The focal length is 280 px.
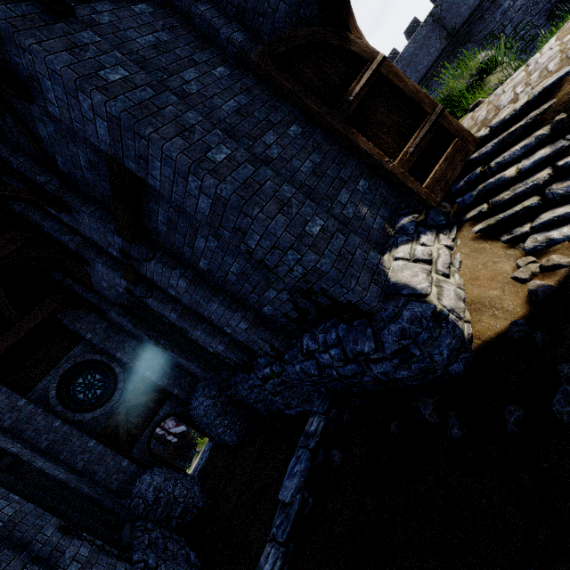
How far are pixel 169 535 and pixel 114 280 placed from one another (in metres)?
7.14

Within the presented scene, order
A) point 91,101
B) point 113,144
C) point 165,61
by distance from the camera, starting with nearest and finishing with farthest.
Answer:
point 91,101 < point 113,144 < point 165,61

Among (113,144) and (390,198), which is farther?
(390,198)

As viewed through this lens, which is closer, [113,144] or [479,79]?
[113,144]

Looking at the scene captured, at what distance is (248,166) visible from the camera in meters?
3.65

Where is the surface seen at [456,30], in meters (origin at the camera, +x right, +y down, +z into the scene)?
(13.48, -19.99, 22.41)

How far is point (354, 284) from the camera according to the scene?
358cm

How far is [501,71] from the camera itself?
7242 mm

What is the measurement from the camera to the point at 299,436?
6938 mm

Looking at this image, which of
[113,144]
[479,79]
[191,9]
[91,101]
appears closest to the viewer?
[91,101]

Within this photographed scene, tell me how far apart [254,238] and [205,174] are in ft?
3.11

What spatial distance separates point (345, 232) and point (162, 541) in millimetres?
8810

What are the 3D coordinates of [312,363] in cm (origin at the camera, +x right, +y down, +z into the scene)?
(50, 145, 524)

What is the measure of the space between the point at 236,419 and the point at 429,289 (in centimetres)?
930

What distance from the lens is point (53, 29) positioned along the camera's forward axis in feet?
10.7

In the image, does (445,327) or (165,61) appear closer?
(445,327)

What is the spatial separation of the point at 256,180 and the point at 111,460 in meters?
12.8

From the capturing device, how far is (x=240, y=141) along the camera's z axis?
4207mm

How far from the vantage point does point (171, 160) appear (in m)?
3.35

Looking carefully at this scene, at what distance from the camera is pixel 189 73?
4.34 metres

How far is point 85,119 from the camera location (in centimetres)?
350

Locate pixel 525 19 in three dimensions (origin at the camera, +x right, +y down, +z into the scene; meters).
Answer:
(17.62, -19.44, 20.84)

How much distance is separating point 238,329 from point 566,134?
237 inches
